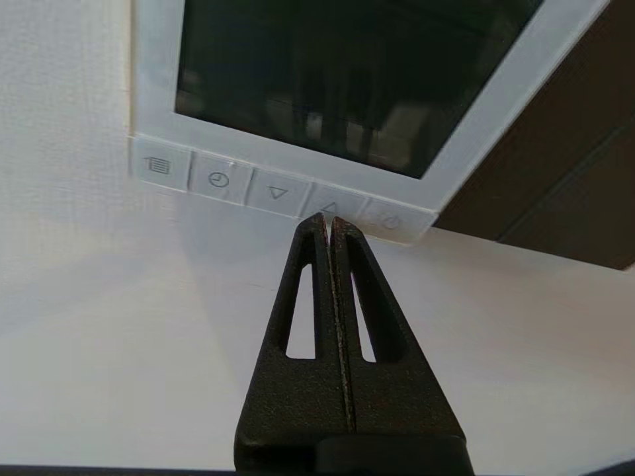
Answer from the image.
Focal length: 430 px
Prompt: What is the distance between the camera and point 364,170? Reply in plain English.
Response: 10.8 centimeters or so.

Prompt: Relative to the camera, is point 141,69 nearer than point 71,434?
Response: yes

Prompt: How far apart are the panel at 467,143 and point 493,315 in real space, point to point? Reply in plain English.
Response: The distance is about 12.0 centimeters.

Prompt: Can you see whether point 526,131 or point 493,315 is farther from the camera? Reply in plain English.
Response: Point 493,315, it's more distant.

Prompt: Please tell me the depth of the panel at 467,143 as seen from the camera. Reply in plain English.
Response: Roughly 10.1 centimeters from the viewpoint.

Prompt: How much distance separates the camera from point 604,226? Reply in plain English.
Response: Depth: 13.8 centimeters.

